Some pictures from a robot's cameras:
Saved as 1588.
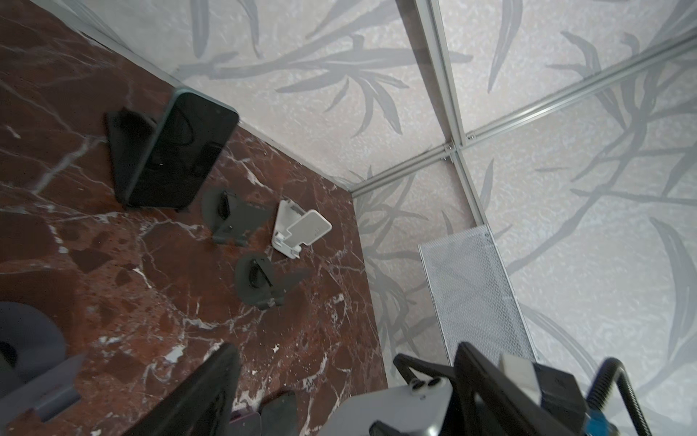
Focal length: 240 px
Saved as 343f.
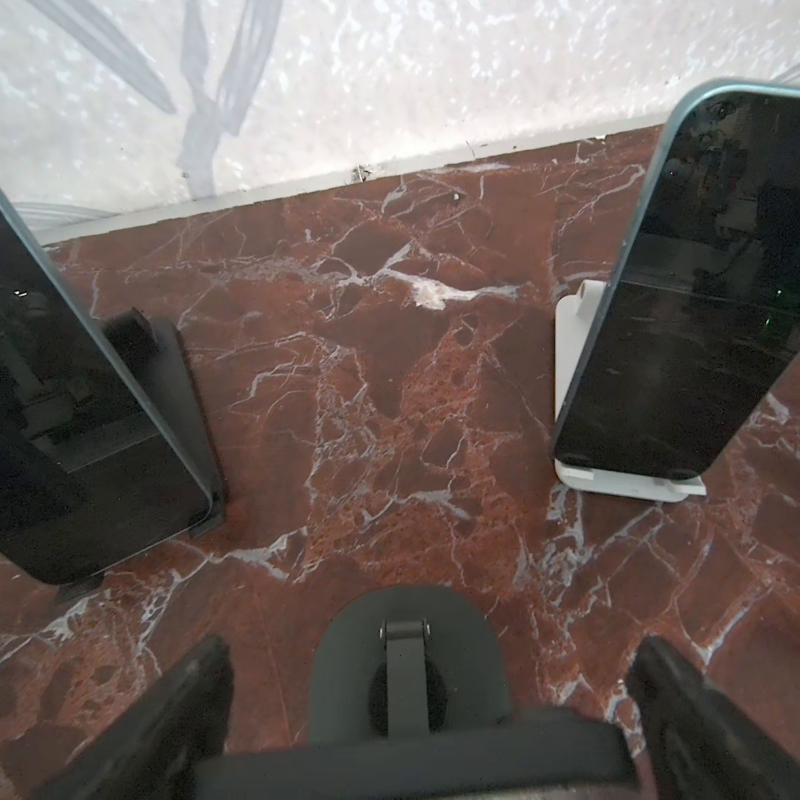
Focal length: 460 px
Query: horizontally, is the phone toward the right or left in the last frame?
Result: Right.
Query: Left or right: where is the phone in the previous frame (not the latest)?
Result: Left.
